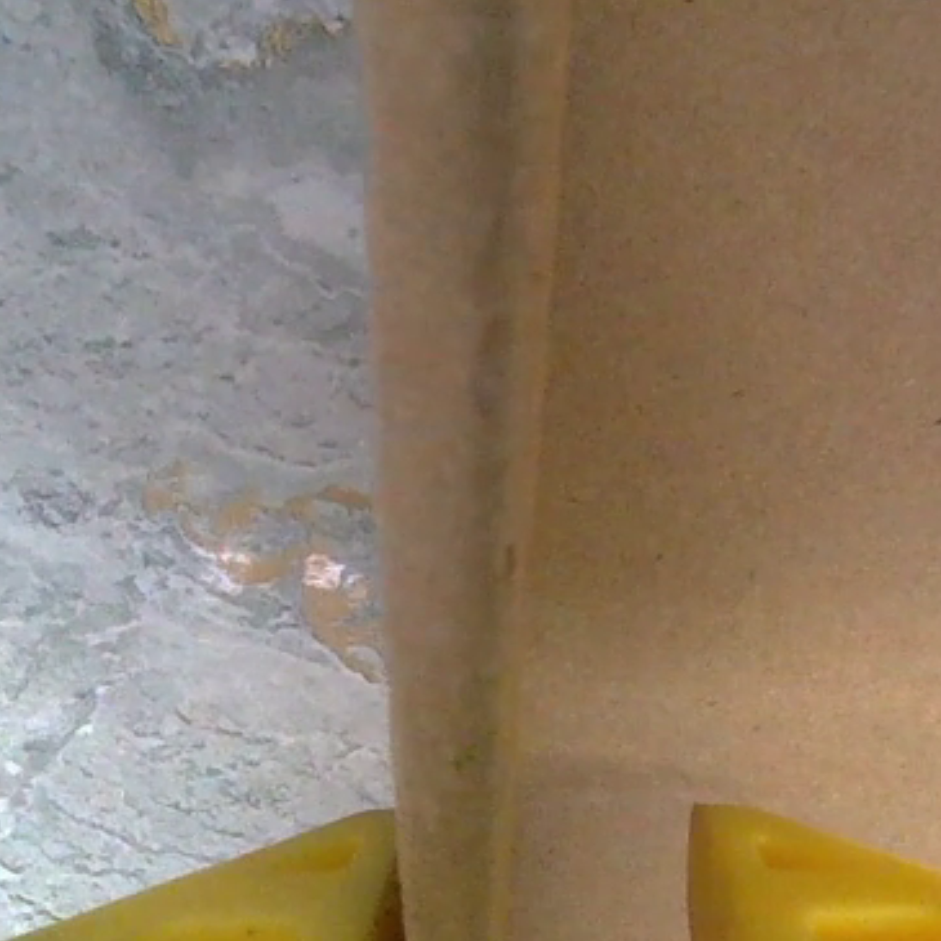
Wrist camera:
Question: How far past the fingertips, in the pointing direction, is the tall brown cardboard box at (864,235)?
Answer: About 1.6 inches.

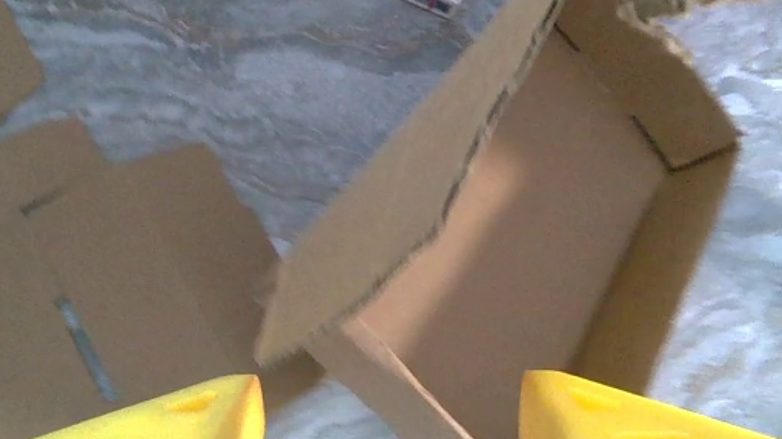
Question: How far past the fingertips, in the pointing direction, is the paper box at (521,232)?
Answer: About 9.5 inches.

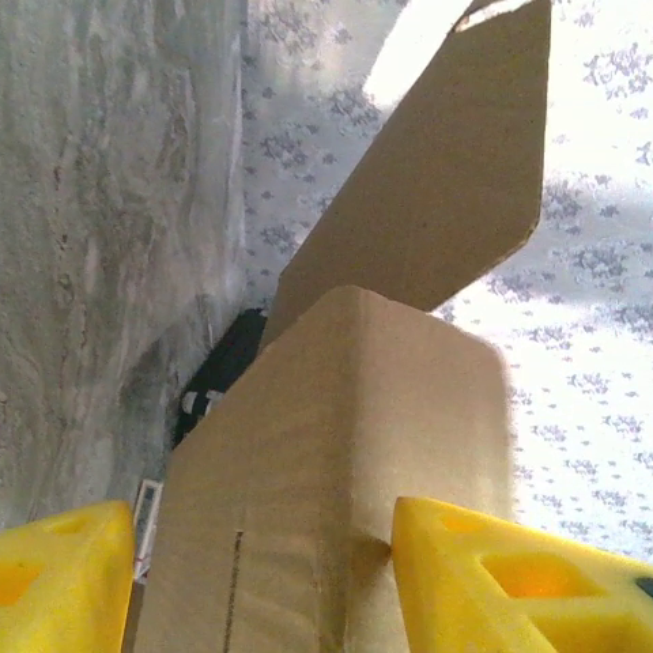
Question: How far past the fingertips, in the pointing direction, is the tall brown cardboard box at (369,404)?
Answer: About 1.1 inches.

